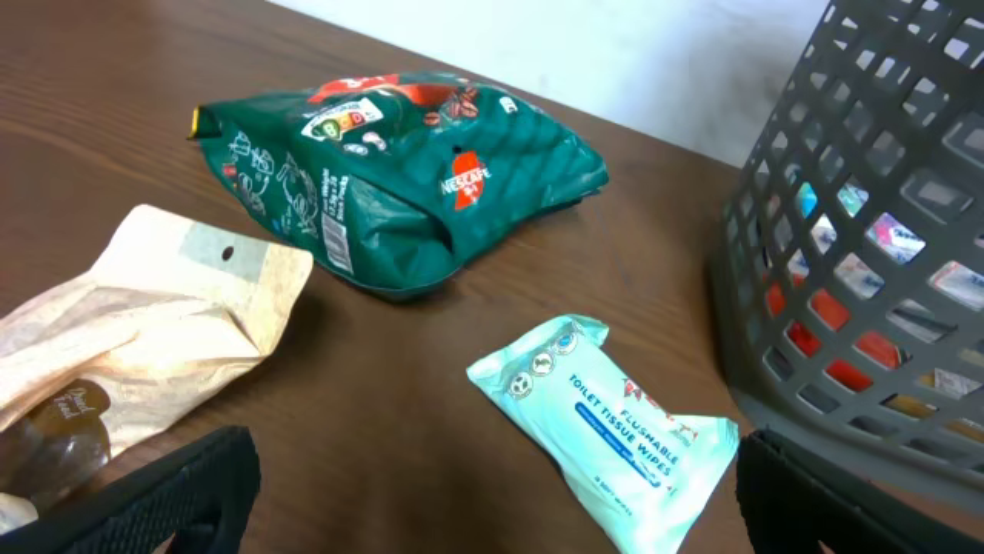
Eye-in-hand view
Input: To nest the beige pouch at (134, 339) onto the light blue wipes packet at (643, 459), which horizontal direction must the beige pouch at (134, 339) move as the camera sees it: left or right? Return JSON.
Output: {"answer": "right"}
Input: If a scanner bar swept this photo starting at its right side, which would it pass over later, the light blue wipes packet at (643, 459) or the beige pouch at (134, 339)? Return JSON.
Output: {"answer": "the beige pouch"}
Input: If rows were numbered upward starting from the bottom edge, which of the light blue wipes packet at (643, 459) or the beige pouch at (134, 339) would be in a higher-numbered row? Return JSON.
Output: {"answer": "the beige pouch"}
Input: If detections are sorted by top-left-origin y in descending order, which comes first, the light blue wipes packet at (643, 459) or the beige pouch at (134, 339)? Return JSON.
Output: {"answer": "the light blue wipes packet"}
